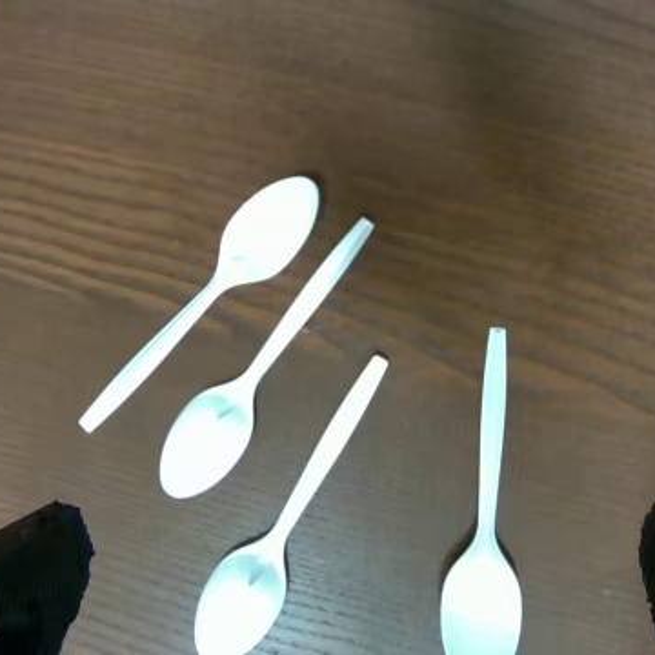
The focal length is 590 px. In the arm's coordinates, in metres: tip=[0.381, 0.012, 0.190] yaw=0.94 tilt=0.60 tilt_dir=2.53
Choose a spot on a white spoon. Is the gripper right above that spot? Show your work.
White spoon: pixel (481, 590)
Spot straight below the gripper: (359, 454)
Offset right in the picture ≈ 0.059 m
Offset up in the picture ≈ -0.064 m
Picture right, in the arm's axes = (cos(yaw), sin(yaw)) = (cos(0.94), sin(0.94)) = (0.590, 0.808)
Picture up, in the arm's axes = (-sin(yaw), cos(yaw)) = (-0.808, 0.590)
Move = offset right · picture right + offset up · picture up = 0.059 · (0.590, 0.808) + (-0.064) · (-0.808, 0.590) = (0.087, 0.010) m
Goal = tip + move = (0.381, 0.012) + (0.087, 0.010) = (0.468, 0.022) m
Distance to move = √(0.087² + 0.010²) = 0.088 m
Lined up (within 0.02 m)? 0.088 ≥ 0.02, so no
